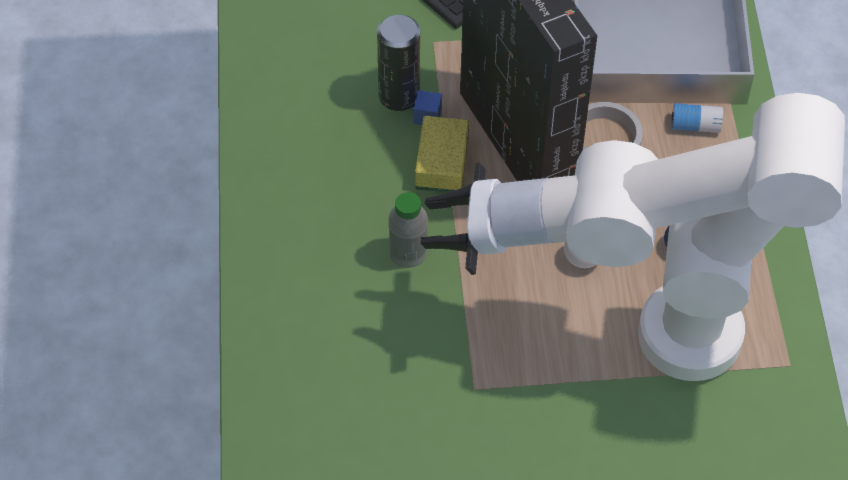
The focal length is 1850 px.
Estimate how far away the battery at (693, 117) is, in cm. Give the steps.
Physical size ~ 6.4 cm
Edge pixels: (671, 116), (722, 119)
Size in the image = sqrt((722 - 671)**2 + (119 - 116)**2) = 51 px
Depth = focal length * physical size / size in the image = 1850 * 6.4 / 51 = 232.2 cm
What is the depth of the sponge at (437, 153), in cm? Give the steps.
Physical size ~ 5.8 cm
Edge pixels: (418, 151), (465, 157)
Size in the image = sqrt((465 - 418)**2 + (157 - 151)**2) = 47 px
Depth = focal length * physical size / size in the image = 1850 * 5.8 / 47 = 228.3 cm
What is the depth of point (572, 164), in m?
2.213
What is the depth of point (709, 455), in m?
2.084
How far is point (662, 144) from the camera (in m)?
2.327
